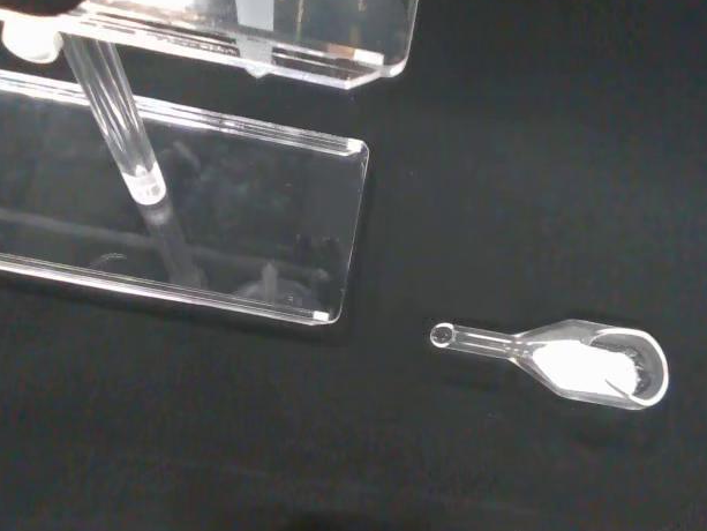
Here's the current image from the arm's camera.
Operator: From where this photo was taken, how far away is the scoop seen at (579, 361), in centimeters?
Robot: 32.3 cm
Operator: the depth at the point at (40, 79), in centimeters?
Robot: 35.4 cm
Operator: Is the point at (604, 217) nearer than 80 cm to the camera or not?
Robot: yes
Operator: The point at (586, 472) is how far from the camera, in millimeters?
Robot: 317 mm
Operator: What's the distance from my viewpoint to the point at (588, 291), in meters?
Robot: 0.346 m
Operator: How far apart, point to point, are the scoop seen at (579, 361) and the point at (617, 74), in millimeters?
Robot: 169 mm
